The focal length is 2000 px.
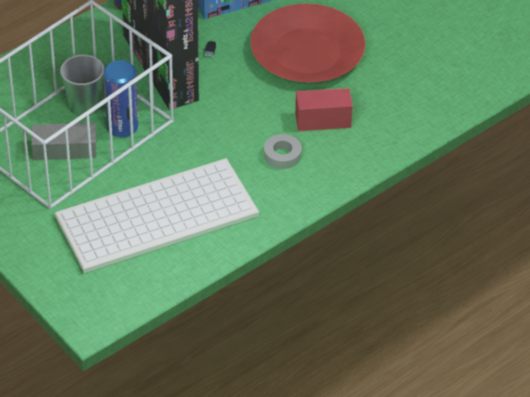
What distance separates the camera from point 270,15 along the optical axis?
138.04 inches

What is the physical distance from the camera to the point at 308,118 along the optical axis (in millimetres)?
3325

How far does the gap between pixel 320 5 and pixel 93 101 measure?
0.466 meters

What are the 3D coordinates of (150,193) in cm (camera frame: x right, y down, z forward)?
(-18.5, -0.9, 322.5)

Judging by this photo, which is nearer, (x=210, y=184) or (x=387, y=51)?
(x=210, y=184)

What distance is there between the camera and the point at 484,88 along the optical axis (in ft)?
11.227

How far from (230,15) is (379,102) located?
33.5cm

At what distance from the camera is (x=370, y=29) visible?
138.56 inches

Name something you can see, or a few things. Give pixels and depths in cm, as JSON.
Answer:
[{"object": "block", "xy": [323, 109], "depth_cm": 331.3}]

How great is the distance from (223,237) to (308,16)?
0.531 meters

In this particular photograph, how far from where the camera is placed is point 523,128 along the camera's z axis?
4.242m

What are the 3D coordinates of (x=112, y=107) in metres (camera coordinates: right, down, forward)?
(-0.251, -0.150, 3.278)

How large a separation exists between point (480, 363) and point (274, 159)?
0.769m

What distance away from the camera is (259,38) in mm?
3474

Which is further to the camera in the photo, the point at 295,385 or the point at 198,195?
the point at 295,385

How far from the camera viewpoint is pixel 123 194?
3220 mm

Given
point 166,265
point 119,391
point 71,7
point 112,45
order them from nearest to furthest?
point 166,265
point 112,45
point 119,391
point 71,7

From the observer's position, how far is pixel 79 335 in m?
3.045
